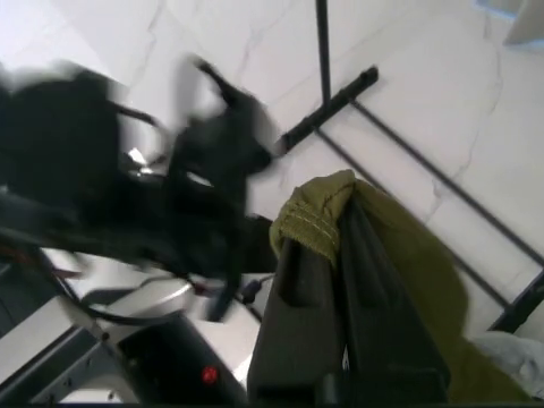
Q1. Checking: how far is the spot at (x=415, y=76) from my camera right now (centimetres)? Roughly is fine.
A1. 109

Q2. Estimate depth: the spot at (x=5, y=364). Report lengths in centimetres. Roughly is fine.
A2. 47

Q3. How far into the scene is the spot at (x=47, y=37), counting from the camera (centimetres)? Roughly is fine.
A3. 140

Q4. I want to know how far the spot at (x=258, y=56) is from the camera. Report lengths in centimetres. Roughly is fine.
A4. 122

